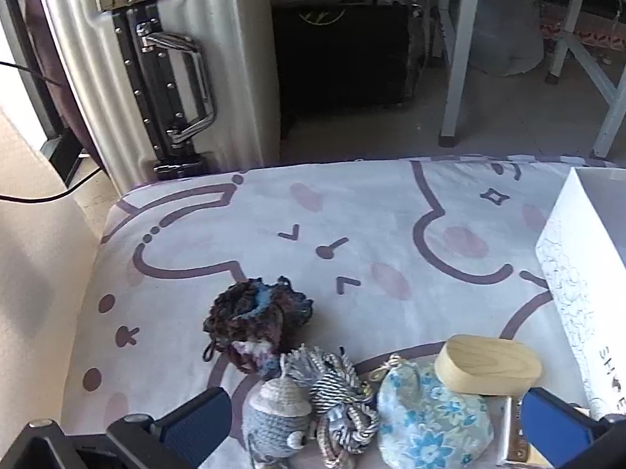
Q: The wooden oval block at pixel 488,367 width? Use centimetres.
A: Looks like 4.9 centimetres.
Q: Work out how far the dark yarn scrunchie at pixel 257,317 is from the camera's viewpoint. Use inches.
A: I'd estimate 12.7 inches.
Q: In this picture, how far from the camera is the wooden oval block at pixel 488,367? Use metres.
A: It's 0.332 metres away.
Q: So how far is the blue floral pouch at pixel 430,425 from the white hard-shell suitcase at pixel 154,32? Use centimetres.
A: Approximately 46.0 centimetres.
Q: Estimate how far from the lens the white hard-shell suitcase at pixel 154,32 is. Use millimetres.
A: 356 millimetres from the camera.
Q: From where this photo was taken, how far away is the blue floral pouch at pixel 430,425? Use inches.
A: Its depth is about 12.2 inches.
